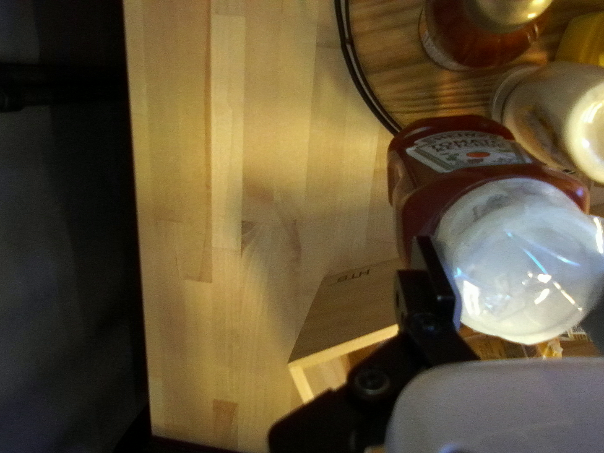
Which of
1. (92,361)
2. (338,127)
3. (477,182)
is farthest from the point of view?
(92,361)

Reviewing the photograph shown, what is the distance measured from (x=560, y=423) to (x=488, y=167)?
113 millimetres

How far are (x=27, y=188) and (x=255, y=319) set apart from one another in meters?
0.29

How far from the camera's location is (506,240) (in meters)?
0.13

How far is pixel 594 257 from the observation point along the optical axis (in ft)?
0.42

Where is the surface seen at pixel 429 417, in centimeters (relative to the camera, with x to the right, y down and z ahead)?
(2.1, 3.1, 7.0)

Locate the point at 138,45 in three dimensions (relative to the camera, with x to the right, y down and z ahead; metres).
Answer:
(-0.132, -0.146, 0.372)

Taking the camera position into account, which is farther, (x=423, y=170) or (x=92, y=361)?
(x=92, y=361)

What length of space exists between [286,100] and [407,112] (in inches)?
3.85

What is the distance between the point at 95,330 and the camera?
61.9 centimetres

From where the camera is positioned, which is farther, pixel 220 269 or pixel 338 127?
pixel 220 269

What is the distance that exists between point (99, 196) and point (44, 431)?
0.30 meters

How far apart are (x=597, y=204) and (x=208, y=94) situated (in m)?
0.33

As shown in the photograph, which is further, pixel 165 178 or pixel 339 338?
pixel 165 178

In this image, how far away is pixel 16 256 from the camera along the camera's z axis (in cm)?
49.3

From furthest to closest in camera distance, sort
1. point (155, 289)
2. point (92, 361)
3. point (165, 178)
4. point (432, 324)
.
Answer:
point (92, 361) → point (155, 289) → point (165, 178) → point (432, 324)

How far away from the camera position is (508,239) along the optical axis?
0.13m

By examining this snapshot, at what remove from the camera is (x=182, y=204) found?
1.341 ft

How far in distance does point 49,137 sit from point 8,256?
0.445ft

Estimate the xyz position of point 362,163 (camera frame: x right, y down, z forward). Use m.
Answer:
(0.050, -0.052, 0.360)

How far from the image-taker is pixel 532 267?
132 millimetres

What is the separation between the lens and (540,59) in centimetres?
28.5

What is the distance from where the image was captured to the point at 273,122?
0.37 metres
